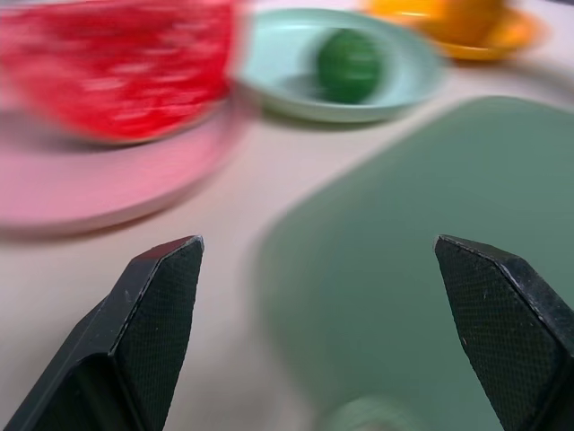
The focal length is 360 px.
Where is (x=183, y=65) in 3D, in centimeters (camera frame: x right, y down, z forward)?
(-6.6, -9.6, 22.3)

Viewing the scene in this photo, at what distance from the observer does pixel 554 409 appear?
0.060 metres

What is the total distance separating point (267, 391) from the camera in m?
0.133

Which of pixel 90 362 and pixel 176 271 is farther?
pixel 176 271

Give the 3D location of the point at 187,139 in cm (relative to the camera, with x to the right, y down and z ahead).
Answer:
(-6.8, -5.3, 24.1)

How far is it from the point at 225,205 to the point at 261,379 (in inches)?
3.97

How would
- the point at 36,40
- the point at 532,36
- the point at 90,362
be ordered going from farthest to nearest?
the point at 532,36 → the point at 36,40 → the point at 90,362

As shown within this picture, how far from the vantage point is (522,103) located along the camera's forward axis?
298 millimetres

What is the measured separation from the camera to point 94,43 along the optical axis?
0.632 ft

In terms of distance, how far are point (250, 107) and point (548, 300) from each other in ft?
0.793

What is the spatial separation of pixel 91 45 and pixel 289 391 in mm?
203

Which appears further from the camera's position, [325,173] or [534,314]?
[325,173]

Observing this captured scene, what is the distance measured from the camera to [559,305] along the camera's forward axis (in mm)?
63

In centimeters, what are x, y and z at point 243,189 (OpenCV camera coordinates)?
(-2.6, -1.7, 21.3)

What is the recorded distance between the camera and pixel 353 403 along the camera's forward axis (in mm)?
129

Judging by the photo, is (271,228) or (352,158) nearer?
(271,228)

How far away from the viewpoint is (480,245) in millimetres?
87

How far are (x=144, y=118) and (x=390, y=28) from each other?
10.43 inches

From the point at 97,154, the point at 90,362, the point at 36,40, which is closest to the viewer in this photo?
the point at 90,362

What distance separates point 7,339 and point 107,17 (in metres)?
0.167

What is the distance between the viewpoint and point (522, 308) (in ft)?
0.215

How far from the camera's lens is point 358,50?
24.8 cm

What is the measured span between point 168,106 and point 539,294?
0.221m
